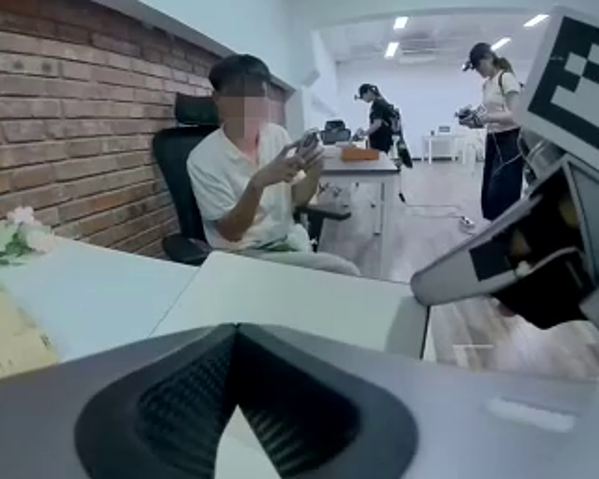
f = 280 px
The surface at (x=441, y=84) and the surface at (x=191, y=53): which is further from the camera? The surface at (x=441, y=84)
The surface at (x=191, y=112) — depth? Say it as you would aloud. Ninety-eight centimetres
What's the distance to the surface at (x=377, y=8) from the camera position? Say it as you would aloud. Two hundred thirty-one centimetres
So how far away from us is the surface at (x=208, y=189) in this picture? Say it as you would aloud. Eighty-six centimetres
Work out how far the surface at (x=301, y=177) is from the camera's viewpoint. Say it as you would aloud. One hundred ten centimetres
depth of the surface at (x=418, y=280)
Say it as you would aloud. Twenty centimetres
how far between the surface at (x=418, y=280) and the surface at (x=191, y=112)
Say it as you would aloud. One hundred seven centimetres
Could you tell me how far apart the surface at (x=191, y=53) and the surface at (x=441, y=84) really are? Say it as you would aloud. Five hundred sixty centimetres
